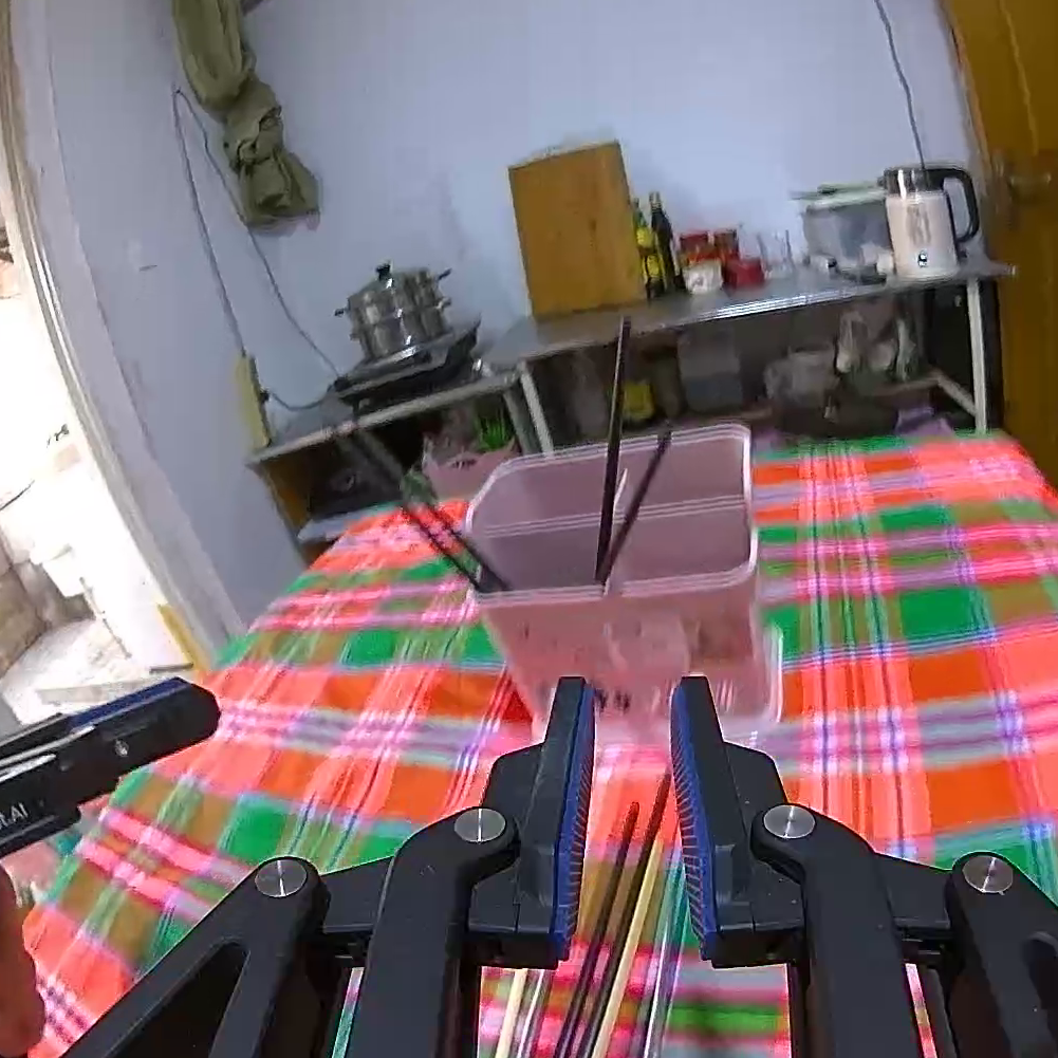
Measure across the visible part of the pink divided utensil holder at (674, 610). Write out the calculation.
Physical size ≈ 13.9 cm
Edges: (478, 604), (757, 567)
Size in the image = sqrt((757 - 478)^2 + (604 - 567)^2) = 281 px
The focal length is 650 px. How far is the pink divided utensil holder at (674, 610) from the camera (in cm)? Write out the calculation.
Depth = focal length * physical size / size in the image = 650 * 13.9 / 281 = 32.2 cm
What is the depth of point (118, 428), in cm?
109.1
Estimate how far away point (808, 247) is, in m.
1.581
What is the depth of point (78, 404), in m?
1.036
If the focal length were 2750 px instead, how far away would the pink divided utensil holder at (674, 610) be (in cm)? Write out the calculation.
Depth = focal length * physical size / size in the image = 2750 * 13.9 / 281 = 136.0 cm
